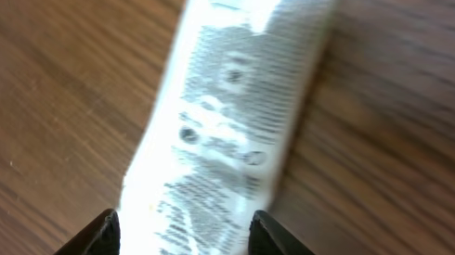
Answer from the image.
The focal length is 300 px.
Query: I need the distance between the fingertips and the white Pantene tube @ <201, 178>. Give it in meters.
Result: 0.03
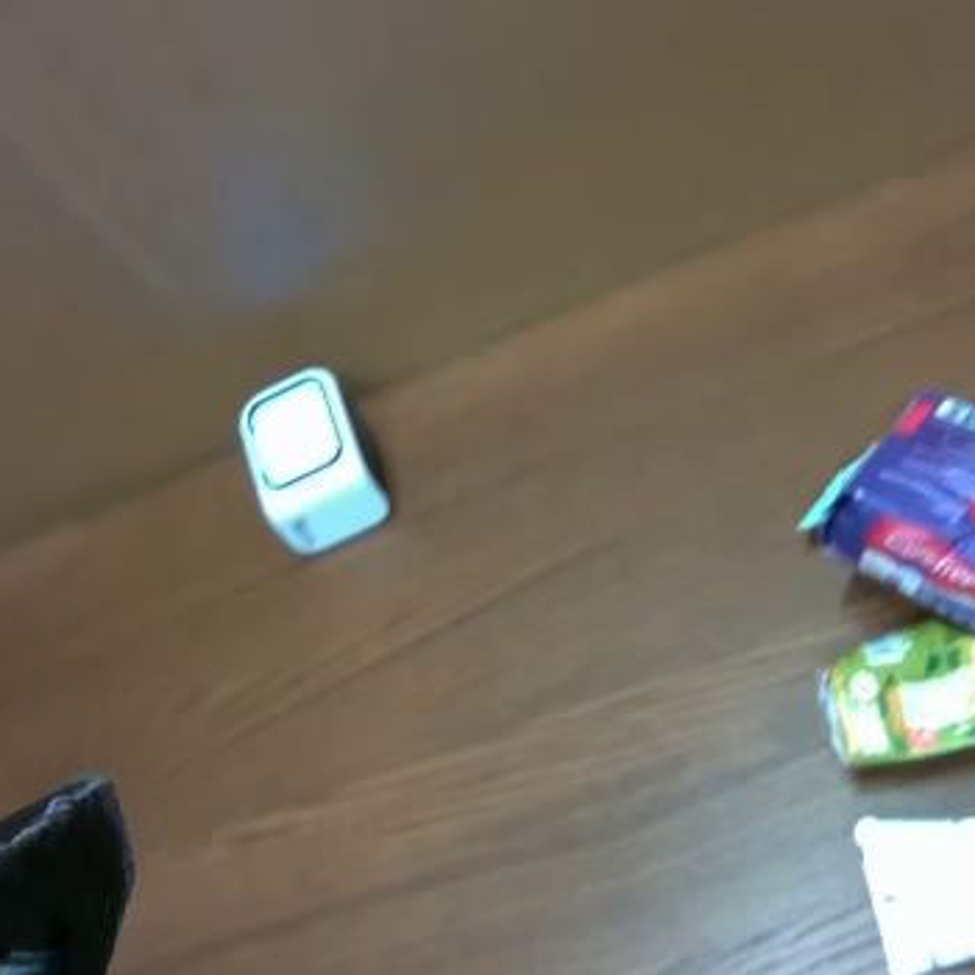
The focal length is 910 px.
Query: I need the distance between the fingertips and the purple packet @ <973, 513>. Give it in meters.
Result: 0.44
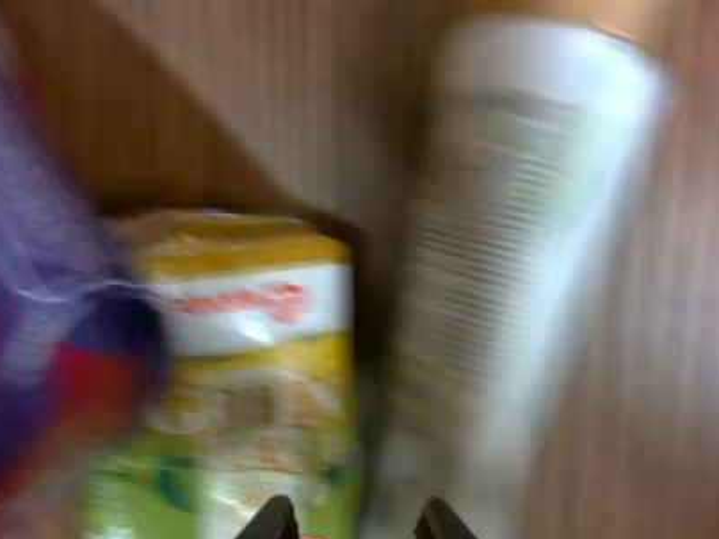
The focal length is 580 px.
Query: I need the distance between the fingertips and the white Pantene tube @ <550, 88>. Give it in meters.
Result: 0.14
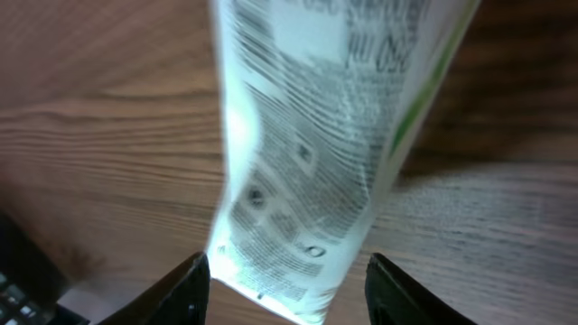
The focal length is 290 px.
Query: I need the distance between the fingertips and the white Pantene tube @ <334, 64>. Give it in meters.
Result: 0.07
